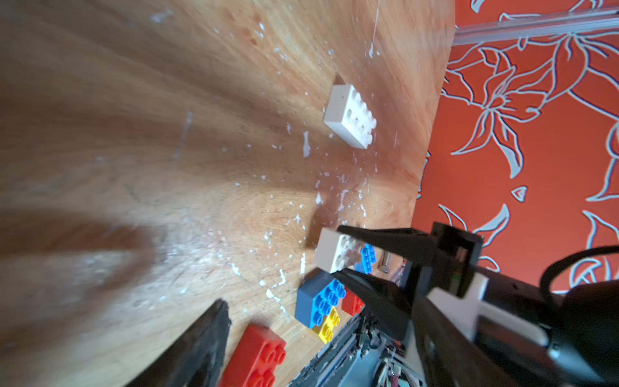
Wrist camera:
the white lego brick at column 349, row 118 aperture needed	0.035 m
line length the white lego brick at column 349, row 118 to the blue brick at column 321, row 293	0.153 m
